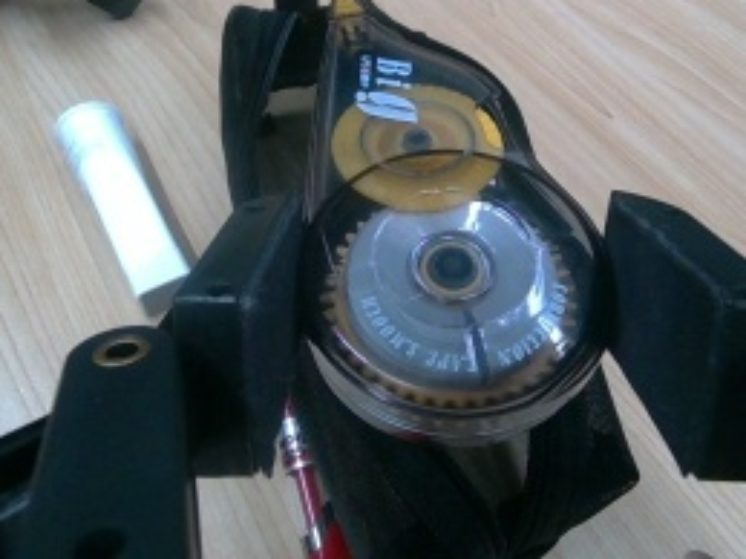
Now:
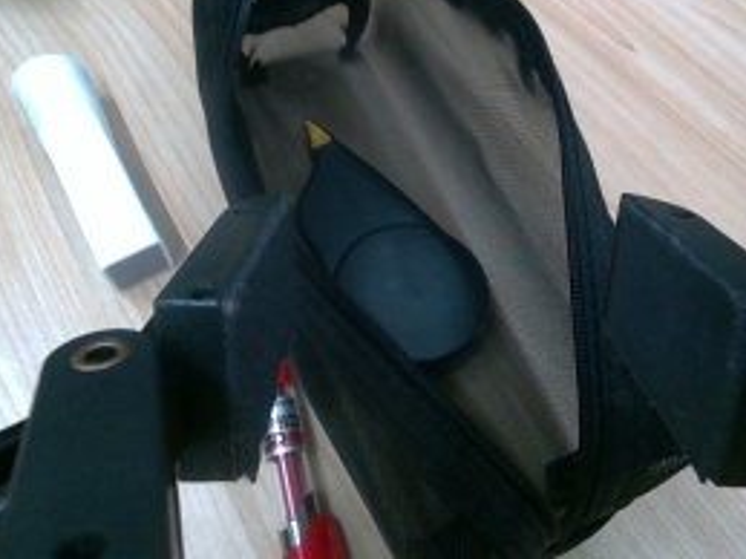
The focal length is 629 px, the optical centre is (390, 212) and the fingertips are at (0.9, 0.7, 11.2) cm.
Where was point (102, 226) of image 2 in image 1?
[134, 256]
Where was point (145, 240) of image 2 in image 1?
[174, 272]
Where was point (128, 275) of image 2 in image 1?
[157, 303]
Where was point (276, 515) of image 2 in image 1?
[292, 525]
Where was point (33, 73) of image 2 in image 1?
[75, 119]
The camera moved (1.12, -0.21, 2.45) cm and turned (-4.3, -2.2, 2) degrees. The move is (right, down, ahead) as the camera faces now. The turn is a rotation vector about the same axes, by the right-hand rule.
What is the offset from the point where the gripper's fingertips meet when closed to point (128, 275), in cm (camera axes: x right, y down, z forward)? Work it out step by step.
In image 1: (157, 303)
Lens distortion: small
Without the rotation = (157, 303) rotated by (4.3, 2.2, -2) degrees = (188, 262)
Parallax in x = 188 − 128 = 60 px
Pixels from centre = 188 − 390 = -202 px
Depth = (focal length × move right − pixels from centre × move ahead) ÷ parallax = (629 × 1.12 − (-202) × 2.45) ÷ 60 = (704.48 − (-494.9)) ÷ 60 = 1199.38 ÷ 60 = 20.0 cm
Right of the camera = (x − centre x) × depth ÷ focal length = (128 − 390) × 20.0 ÷ 629 = -8.3 cm
Down from the camera = (y − centre y) × depth ÷ focal length = (275 − 212) × 20.0 ÷ 629 = 2.0 cm
From the fingertips = (right, down, depth) − fingertips = (-8.3, 2.0, 20.0) − (0.9, 0.7, 11.2) = (-9.2, 1.3, 8.8) cm
Would closing now pinch that exact spot? no
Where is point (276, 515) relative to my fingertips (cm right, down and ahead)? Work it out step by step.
In image 1: (292, 525)
Lens distortion: small
Without the rotation = (292, 525) rotated by (4.3, 2.2, -2) degrees = (329, 469)
Parallax in x = 329 − 276 = 53 px
Pixels from centre = 329 − 390 = -61 px
Depth = (focal length × move right − pixels from centre × move ahead) ÷ parallax = (629 × 1.12 − (-61) × 2.45) ÷ 53 = (704.48 − (-149.45)) ÷ 53 = 853.93 ÷ 53 = 16.1 cm
Right of the camera = (x − centre x) × depth ÷ focal length = (276 − 390) × 16.1 ÷ 629 = -2.9 cm
Down from the camera = (y − centre y) × depth ÷ focal length = (515 − 212) × 16.1 ÷ 629 = 7.8 cm
From the fingertips = (right, down, depth) − fingertips = (-2.9, 7.8, 16.1) − (0.9, 0.7, 11.2) = (-3.8, 7.1, 4.9) cm
Would closing now pinch that exact spot? no
